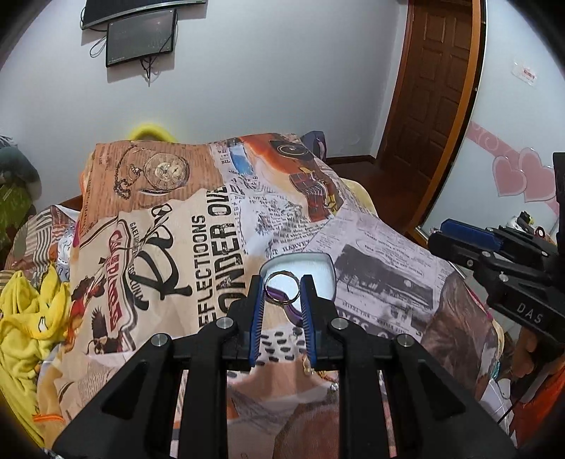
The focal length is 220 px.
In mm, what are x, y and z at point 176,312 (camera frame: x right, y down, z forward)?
(-124, 99, 218)

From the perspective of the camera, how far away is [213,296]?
247 mm

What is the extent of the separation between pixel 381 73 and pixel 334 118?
709 millimetres

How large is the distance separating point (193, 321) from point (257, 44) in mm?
1440

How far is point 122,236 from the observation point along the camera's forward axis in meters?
0.351

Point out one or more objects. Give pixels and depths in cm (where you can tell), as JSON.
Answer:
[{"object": "plain silver ring", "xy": [283, 288]}, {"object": "wooden door", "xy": [431, 88], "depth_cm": 120.9}, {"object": "printed bedspread", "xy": [198, 233], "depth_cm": 32.2}, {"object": "small purple jewelry box", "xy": [318, 274]}]

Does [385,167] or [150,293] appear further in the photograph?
[385,167]

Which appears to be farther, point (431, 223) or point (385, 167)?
point (385, 167)

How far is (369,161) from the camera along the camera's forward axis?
213.7 cm

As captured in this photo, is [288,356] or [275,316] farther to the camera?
[275,316]

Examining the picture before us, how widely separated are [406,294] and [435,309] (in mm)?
52

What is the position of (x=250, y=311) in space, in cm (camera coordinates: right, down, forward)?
(-1.4, 3.6, 8.7)

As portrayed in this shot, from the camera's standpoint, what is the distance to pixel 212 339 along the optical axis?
0.068m

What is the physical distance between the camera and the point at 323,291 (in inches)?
9.85

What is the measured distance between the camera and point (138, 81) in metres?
0.795

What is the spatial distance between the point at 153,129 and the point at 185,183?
0.863 metres

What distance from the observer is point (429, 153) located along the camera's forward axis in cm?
145.8

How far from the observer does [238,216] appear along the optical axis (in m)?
0.363
